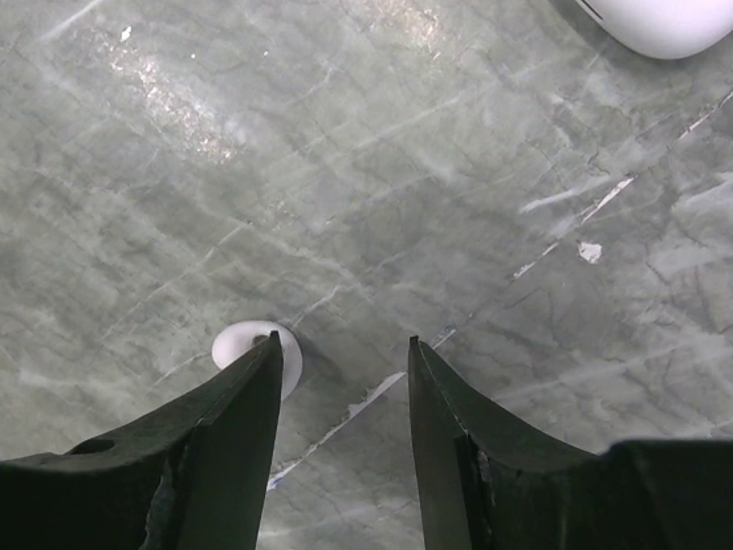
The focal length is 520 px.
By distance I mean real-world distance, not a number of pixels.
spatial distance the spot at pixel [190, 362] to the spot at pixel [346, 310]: 5.5 cm
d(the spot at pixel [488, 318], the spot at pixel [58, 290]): 13.7 cm
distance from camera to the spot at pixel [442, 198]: 14.7 cm
